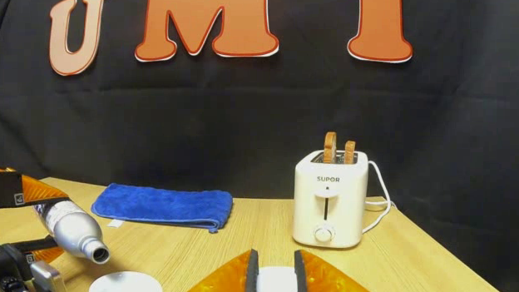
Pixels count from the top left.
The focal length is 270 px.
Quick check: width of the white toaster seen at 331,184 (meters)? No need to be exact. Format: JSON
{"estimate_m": 0.12}
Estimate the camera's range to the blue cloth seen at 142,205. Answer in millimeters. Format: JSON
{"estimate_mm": 576}
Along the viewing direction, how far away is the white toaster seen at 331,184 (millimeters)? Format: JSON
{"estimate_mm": 403}
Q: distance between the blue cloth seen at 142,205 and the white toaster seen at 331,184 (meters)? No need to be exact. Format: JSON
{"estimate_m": 0.46}
